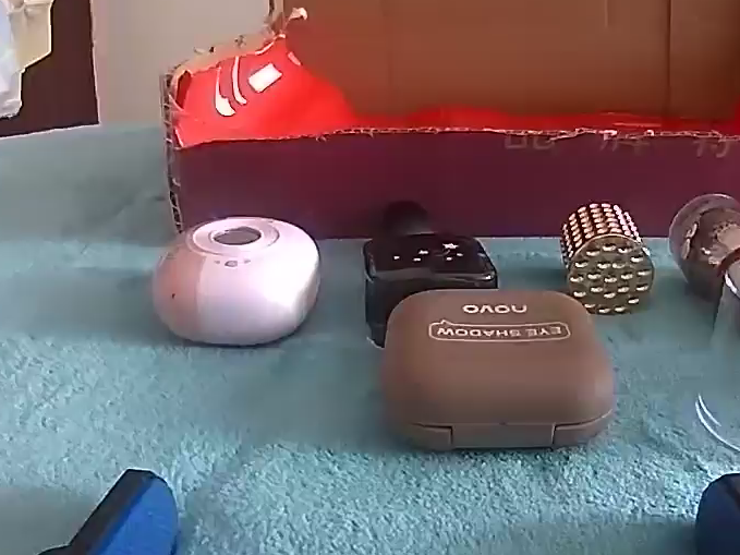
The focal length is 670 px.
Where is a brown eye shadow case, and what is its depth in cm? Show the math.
Location: (477, 368)
Edge pixels: (381, 371), (611, 367)
Apparent size = sqrt((611 - 381)^2 + (371 - 367)^2) = 230 px
True size ≈ 4.6 cm
Depth = focal length * true size / apparent size = 670 * 4.6 / 230 = 13.4 cm
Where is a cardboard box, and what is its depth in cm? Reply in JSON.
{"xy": [520, 77], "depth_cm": 46.7}
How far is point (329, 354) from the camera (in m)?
0.17
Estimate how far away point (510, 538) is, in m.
0.11
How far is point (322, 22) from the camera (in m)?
0.44
